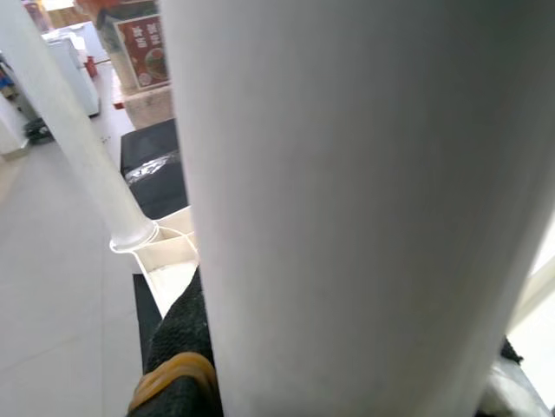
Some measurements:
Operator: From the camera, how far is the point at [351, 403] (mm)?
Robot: 63 mm
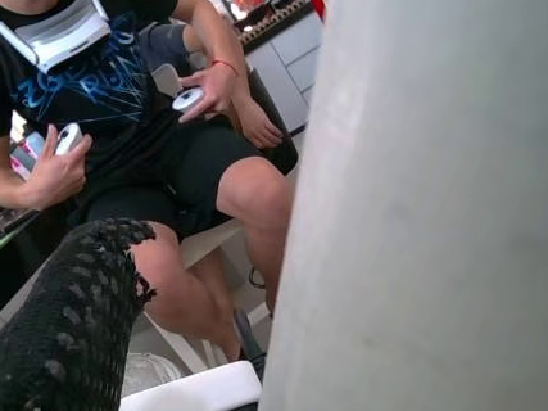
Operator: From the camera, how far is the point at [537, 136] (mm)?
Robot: 89 mm
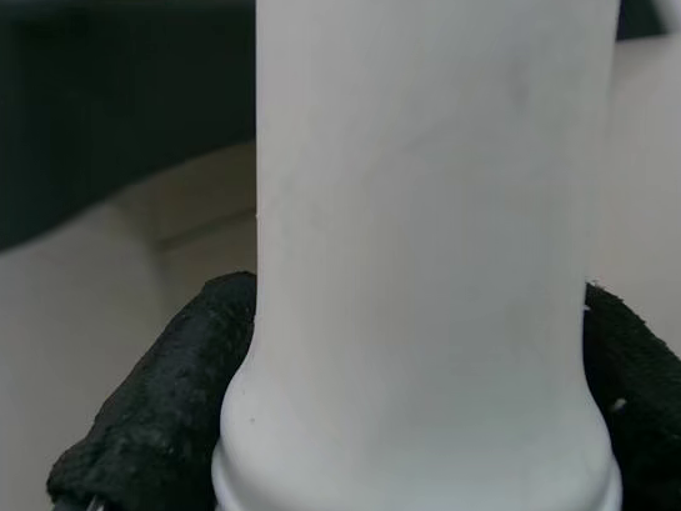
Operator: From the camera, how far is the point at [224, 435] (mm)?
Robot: 62 mm
